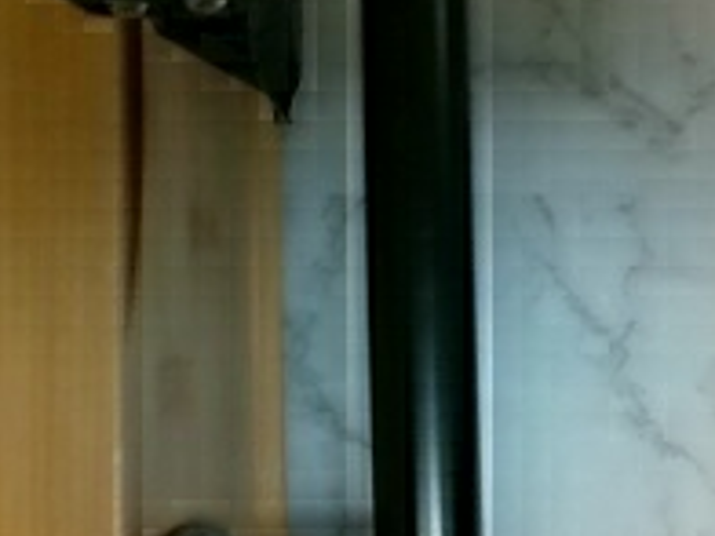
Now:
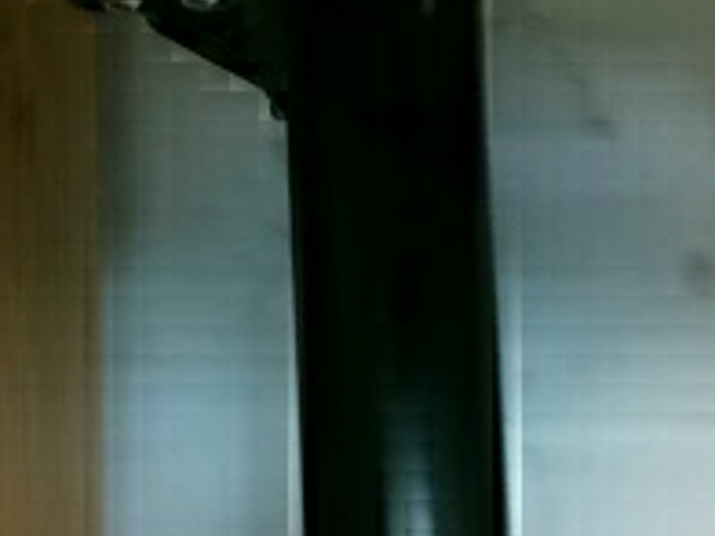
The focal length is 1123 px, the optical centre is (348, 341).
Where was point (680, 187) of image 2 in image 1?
out of view
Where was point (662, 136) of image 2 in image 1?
out of view
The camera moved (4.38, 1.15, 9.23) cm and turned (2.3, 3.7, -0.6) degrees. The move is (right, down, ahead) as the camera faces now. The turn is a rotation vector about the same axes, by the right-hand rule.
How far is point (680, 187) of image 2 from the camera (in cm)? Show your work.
Same point in image 1: out of view, so can't triangulate
Estimated depth ≈ 19.9 cm
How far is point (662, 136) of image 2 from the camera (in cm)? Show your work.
Same point in image 1: out of view, so can't triangulate
Estimated depth ≈ 20.0 cm
